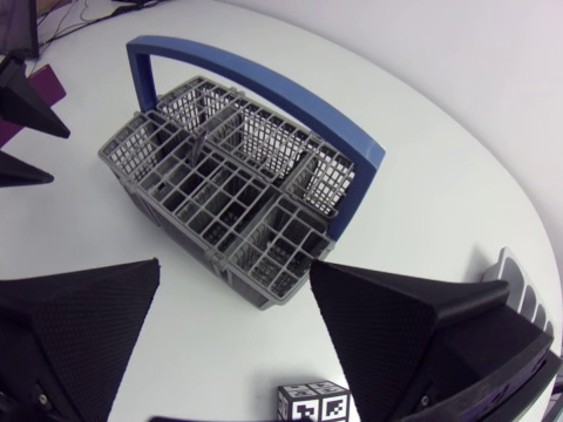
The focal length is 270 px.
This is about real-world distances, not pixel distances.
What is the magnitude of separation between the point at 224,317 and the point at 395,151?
37.0cm

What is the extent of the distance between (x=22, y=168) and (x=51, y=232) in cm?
21.3

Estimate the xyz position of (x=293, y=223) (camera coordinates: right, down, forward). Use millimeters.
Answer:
(10, 9, 205)

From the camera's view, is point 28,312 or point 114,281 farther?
point 114,281

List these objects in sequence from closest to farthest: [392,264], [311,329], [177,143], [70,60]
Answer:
[177,143]
[311,329]
[392,264]
[70,60]

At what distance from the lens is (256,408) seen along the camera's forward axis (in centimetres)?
23.3

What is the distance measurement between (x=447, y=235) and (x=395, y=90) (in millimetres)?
333

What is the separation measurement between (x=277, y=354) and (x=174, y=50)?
298 mm

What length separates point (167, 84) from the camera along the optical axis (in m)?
0.421

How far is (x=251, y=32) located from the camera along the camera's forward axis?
54.4cm

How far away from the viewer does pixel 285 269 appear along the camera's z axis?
0.187 meters

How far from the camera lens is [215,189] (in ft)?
0.683

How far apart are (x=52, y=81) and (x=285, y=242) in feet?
2.162

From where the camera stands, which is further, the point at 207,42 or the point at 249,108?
the point at 207,42

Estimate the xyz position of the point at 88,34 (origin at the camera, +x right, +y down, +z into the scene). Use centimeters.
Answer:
(-55.3, -53.2, 50.6)

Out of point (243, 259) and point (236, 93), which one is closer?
point (243, 259)

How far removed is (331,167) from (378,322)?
0.188m

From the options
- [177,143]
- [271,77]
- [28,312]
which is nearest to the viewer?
[28,312]

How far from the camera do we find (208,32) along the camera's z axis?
0.527 m

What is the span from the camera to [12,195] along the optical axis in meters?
0.274

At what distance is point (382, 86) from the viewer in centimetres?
51.2

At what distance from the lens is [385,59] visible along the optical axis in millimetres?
537

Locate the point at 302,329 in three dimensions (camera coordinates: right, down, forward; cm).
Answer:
(2.7, 13.4, 28.2)
